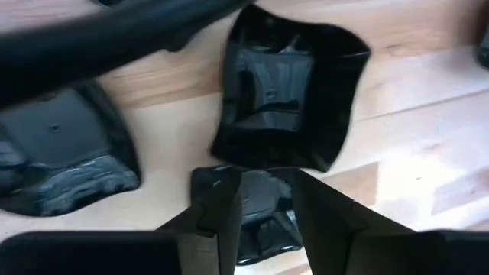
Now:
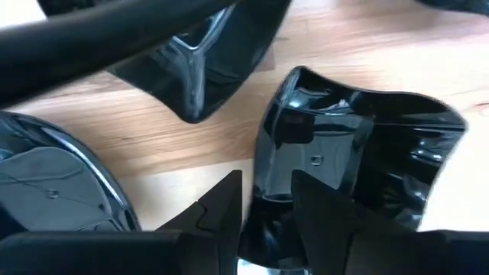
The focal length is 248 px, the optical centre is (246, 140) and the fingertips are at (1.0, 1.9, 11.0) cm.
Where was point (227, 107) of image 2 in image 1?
[196, 50]
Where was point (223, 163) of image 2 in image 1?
[197, 97]
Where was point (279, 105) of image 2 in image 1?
[237, 45]
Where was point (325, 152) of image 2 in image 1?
[278, 85]
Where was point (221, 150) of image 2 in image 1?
[194, 86]
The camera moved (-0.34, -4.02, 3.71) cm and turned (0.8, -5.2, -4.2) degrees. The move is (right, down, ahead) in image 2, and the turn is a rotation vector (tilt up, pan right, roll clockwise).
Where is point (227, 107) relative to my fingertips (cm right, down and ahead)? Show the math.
Same point in image 1: (196, 50)
Lens distortion: small
Without the rotation = (196, 50) rotated by (-0.8, 5.2, 4.2) degrees = (226, 52)
Shift in y = 52 - 107 = -55 px
Pixels from centre = 52 - 140 = -88 px
Depth = (focal length * move down - pixels from centre * move ahead) / shift = (248 * (-4.02) - (-88) * 3.71) / (-55) = (-996.96 - (-326.48)) / (-55) = -670.48 / (-55) = 12.2 cm
Right of the camera = (x - centre x) * depth / focal length = (227 - 246) * 12.2 / 248 = -0.9 cm
Down from the camera = (y - centre y) * depth / focal length = (107 - 140) * 12.2 / 248 = -1.6 cm
Offset = (right, down, depth) - fingertips = (-0.9, -1.6, 12.2) - (1.0, 1.9, 11.0) = (-1.9, -3.5, 1.2) cm
Would closing now pinch that exact spot? no
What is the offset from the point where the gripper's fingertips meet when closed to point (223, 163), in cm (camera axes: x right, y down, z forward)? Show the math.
Same point in image 1: (197, 97)
Lens distortion: small
Without the rotation = (197, 97) rotated by (-0.8, 5.2, 4.2) degrees = (223, 98)
Shift in y = 98 - 163 = -65 px
Pixels from centre = 98 - 140 = -42 px
Depth = (focal length * move down - pixels from centre * move ahead) / shift = (248 * (-4.02) - (-42) * 3.71) / (-65) = (-996.96 - (-155.82)) / (-65) = -841.14 / (-65) = 12.9 cm
Right of the camera = (x - centre x) * depth / focal length = (223 - 246) * 12.9 / 248 = -1.2 cm
Down from the camera = (y - centre y) * depth / focal length = (163 - 140) * 12.9 / 248 = 1.2 cm
Offset = (right, down, depth) - fingertips = (-1.2, 1.2, 12.9) - (1.0, 1.9, 11.0) = (-2.2, -0.7, 1.9) cm
Would closing now pinch that exact spot? no
